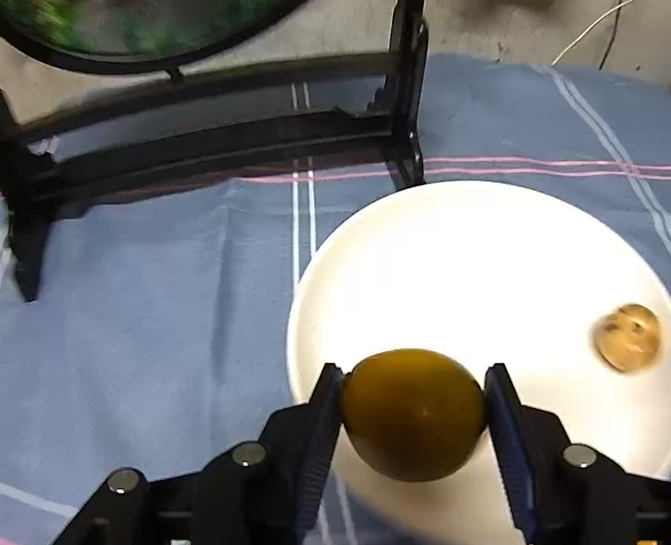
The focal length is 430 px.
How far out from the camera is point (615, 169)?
339 mm

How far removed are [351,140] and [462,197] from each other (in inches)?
4.03

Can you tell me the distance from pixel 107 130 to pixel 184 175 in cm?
15.1

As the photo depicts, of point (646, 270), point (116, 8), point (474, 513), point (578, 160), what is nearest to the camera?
point (474, 513)

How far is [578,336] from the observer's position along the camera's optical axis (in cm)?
25.4

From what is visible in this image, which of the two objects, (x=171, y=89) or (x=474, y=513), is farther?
(x=171, y=89)

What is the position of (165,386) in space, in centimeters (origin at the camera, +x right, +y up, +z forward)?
(-10.9, -7.1, 25.2)

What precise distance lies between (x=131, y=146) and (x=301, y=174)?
0.150 metres

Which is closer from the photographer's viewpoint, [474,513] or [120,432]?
[474,513]

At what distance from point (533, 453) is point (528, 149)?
353mm

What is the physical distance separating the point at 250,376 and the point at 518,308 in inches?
7.06

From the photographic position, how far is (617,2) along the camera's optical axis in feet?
2.436

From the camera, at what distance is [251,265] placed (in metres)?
0.306

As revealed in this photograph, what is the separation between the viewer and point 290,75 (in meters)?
0.286

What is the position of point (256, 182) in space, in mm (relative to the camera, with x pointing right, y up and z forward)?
(-69, 75, 358)

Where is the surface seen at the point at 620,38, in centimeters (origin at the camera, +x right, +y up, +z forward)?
(71.9, 62.5, 82.4)

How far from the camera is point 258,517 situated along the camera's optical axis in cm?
6.9

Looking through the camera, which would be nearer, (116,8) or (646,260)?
(116,8)

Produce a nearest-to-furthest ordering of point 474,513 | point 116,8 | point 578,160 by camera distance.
1. point 474,513
2. point 116,8
3. point 578,160

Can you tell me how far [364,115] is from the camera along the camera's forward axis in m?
0.326

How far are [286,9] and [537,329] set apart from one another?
27.2 centimetres

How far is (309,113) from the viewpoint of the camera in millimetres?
319

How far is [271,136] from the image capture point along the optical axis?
328mm
